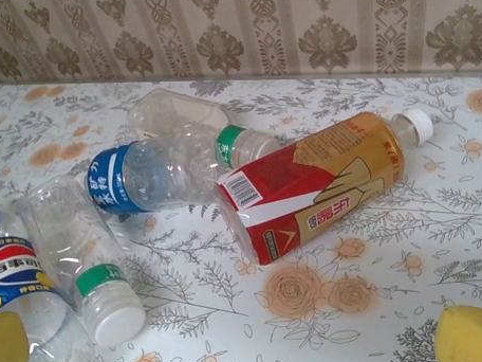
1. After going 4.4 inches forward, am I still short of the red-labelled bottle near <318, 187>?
yes
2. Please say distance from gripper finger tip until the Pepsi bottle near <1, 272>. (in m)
0.282
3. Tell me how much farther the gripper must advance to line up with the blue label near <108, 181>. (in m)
0.261
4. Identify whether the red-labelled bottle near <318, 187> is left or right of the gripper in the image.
right
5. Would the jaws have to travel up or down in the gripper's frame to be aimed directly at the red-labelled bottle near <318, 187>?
down
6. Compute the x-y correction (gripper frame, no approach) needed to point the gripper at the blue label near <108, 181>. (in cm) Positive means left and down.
(10.4, 9.2)
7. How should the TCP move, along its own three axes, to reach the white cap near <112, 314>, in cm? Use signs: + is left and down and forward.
(7.8, 13.7, 14.6)
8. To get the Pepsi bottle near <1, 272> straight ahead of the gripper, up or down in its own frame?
down
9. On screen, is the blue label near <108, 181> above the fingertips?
yes
